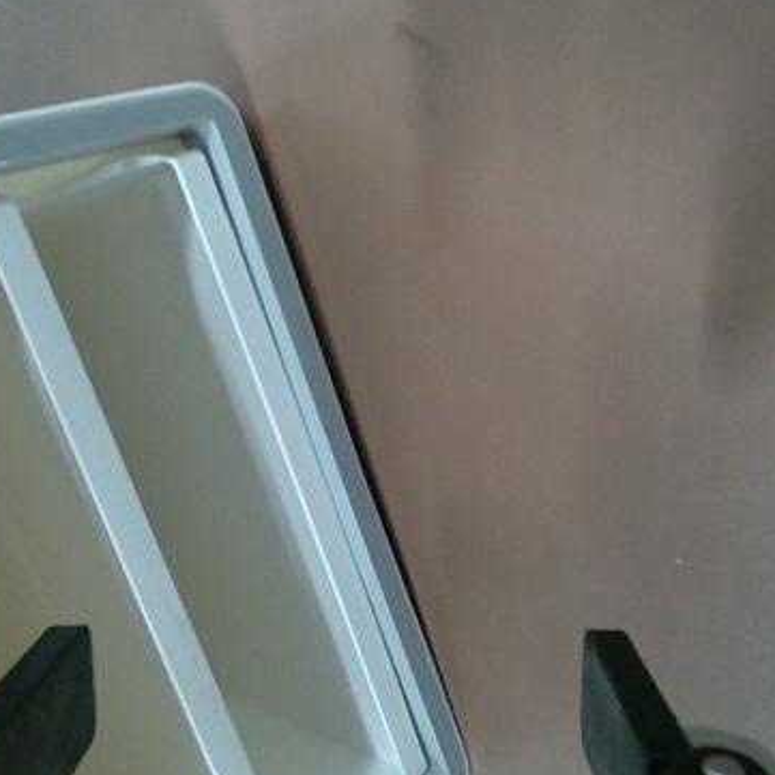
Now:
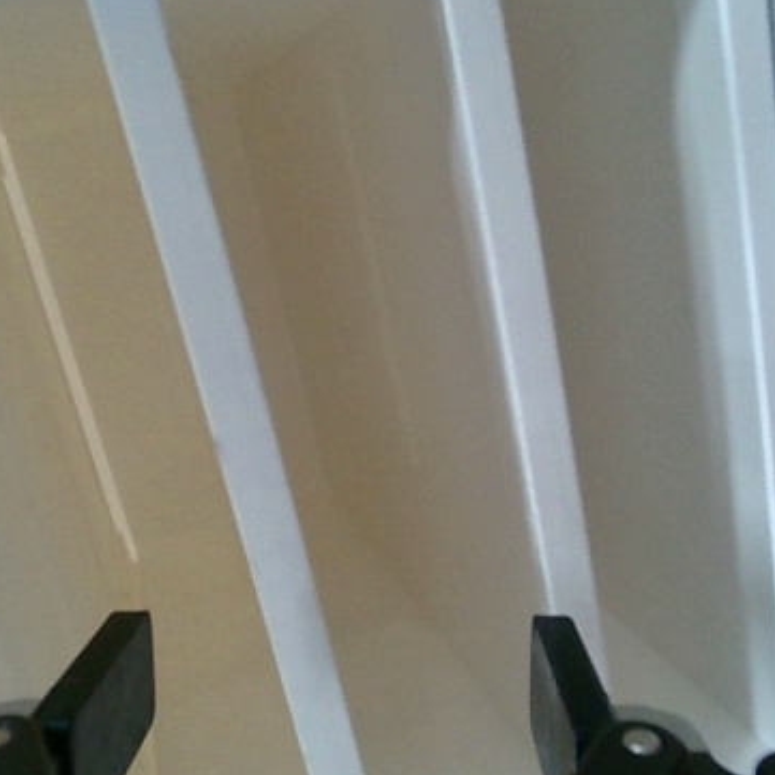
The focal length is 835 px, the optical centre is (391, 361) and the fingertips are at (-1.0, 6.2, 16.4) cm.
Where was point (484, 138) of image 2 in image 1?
[48, 360]
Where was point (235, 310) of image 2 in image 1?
out of view
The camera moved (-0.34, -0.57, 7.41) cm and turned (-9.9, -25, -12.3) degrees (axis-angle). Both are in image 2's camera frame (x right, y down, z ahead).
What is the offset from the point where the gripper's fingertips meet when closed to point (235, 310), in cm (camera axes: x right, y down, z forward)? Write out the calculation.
In image 1: out of view, so can't triangulate
Estimated depth ≈ 15.6 cm
Right of the camera = (x - centre x) * depth / focal length = (235 - 391) * 15.6 / 835 = -2.9 cm
Down from the camera = (y - centre y) * depth / focal length = (310 - 361) * 15.6 / 835 = -1.0 cm
Offset = (right, down, depth) - fingertips = (-2.9, -1.0, 15.6) - (-1.0, 6.2, 16.4) = (-1.9, -7.2, -0.8) cm
Is that point where the fingertips would close? no
